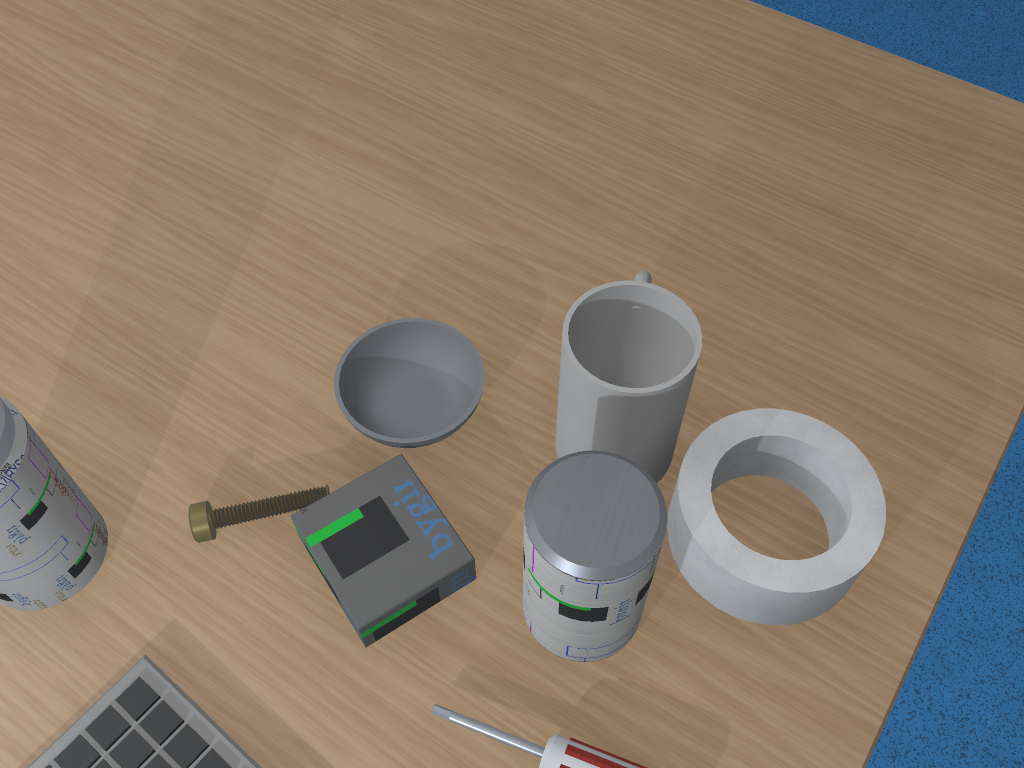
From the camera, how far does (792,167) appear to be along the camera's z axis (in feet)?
2.445

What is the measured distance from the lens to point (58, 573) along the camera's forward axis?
0.532 metres

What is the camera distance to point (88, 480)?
601 millimetres

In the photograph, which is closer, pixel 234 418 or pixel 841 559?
pixel 841 559

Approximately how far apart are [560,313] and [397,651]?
25.1 centimetres

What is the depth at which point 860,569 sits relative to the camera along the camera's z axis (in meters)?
0.516

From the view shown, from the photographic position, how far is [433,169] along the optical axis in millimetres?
746

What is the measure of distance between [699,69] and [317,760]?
0.595 metres

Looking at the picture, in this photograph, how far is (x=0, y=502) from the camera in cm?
46.8

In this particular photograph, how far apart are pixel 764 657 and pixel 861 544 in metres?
0.081

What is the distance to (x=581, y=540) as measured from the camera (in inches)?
17.54

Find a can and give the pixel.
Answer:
(590, 553)

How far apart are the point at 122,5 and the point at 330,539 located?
1.860 ft

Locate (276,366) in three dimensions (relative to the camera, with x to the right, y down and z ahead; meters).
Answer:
(-0.153, -0.011, 0.647)

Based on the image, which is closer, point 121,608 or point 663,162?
point 121,608

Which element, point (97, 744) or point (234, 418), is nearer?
point (97, 744)

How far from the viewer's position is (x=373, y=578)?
53.4cm

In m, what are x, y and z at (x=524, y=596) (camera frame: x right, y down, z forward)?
(0.007, 0.112, 0.525)
